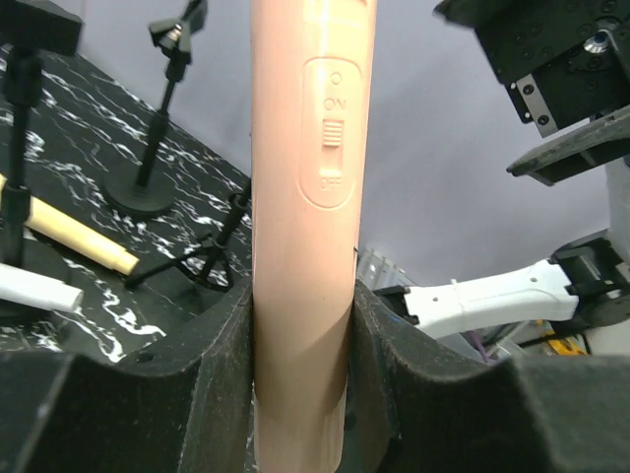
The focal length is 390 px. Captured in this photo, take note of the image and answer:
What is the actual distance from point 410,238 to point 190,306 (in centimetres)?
45.0

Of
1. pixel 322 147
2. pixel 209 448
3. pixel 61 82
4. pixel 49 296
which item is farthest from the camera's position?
pixel 61 82

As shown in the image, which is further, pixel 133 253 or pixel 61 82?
pixel 61 82

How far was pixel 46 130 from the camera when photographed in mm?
592

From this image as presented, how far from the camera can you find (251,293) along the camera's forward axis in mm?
124

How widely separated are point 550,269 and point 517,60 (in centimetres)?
34.0

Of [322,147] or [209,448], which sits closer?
[209,448]

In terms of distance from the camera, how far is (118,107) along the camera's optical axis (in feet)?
2.356

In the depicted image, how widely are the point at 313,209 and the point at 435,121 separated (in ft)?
1.970

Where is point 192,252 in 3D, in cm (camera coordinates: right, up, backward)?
(-14.5, -1.6, -48.6)

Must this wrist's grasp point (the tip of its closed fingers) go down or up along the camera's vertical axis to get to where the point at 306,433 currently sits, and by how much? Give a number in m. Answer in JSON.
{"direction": "down", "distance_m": 0.042}

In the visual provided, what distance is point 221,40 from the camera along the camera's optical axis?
68.7 centimetres

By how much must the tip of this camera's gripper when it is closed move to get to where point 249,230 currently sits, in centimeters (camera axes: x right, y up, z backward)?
(-9.9, 3.5, -52.3)

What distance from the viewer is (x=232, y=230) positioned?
1.521 feet

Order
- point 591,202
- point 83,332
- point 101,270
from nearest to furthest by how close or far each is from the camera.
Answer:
1. point 83,332
2. point 101,270
3. point 591,202

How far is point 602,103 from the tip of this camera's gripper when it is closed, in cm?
19.6

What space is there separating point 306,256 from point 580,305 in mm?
470

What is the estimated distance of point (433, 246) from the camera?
2.492 feet

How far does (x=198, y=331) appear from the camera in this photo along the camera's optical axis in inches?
3.58

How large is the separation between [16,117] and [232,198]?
0.715ft

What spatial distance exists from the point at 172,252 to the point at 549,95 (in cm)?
48.7

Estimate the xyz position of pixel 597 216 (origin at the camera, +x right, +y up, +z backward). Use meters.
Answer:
(0.480, 0.039, -0.632)

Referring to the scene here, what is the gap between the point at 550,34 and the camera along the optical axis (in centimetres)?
20.2

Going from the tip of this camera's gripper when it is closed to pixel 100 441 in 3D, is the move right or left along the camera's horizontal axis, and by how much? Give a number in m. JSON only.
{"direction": "left", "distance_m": 0.020}

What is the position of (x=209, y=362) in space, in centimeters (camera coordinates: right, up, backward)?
(-1.8, -2.3, -7.1)

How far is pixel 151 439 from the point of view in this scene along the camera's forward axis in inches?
2.08

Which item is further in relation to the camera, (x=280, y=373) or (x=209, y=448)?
(x=280, y=373)
